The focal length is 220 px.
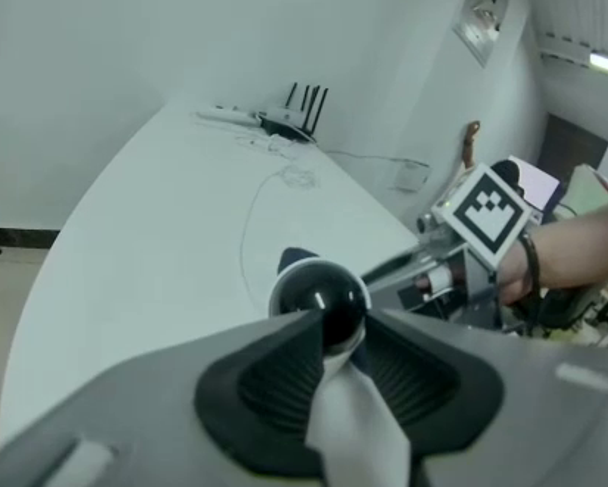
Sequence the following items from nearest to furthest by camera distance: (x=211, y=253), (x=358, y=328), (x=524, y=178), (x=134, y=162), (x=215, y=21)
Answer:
1. (x=358, y=328)
2. (x=211, y=253)
3. (x=134, y=162)
4. (x=215, y=21)
5. (x=524, y=178)

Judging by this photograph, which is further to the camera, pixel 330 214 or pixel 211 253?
pixel 330 214

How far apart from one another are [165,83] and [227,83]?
9.73 inches

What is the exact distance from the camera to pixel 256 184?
17.13 inches

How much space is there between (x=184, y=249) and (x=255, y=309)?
4.57 inches

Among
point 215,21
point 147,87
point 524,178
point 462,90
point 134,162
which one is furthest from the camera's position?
point 524,178

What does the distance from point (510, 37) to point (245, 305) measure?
2.073m

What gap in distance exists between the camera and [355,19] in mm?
669

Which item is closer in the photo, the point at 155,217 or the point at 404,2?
the point at 155,217

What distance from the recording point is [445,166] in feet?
4.314

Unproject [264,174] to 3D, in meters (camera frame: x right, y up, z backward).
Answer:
(-0.092, 0.153, -0.479)

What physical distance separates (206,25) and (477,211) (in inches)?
39.77

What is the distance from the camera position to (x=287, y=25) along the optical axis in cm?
63.8

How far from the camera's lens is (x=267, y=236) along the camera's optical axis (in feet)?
1.075

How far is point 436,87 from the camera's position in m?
0.842

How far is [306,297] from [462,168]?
1921mm

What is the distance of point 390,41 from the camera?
2.551 ft

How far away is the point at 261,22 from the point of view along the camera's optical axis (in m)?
0.604

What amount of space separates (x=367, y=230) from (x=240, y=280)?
10.34 inches

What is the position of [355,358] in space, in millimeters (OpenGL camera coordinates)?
(46, -111, -201)

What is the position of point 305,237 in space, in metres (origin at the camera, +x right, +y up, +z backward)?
(0.002, 0.009, -0.350)

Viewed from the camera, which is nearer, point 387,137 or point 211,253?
point 211,253

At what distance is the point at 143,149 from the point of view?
406mm
